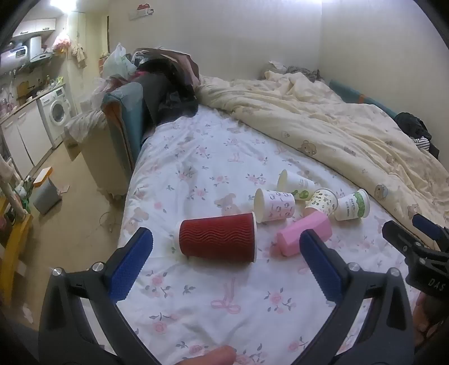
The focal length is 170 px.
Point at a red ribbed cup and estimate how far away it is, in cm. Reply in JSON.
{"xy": [228, 237], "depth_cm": 24.3}
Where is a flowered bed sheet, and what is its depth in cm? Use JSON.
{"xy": [203, 165], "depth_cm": 47.6}
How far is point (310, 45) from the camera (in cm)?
121.5
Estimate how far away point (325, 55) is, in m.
1.19
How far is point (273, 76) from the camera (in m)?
1.12
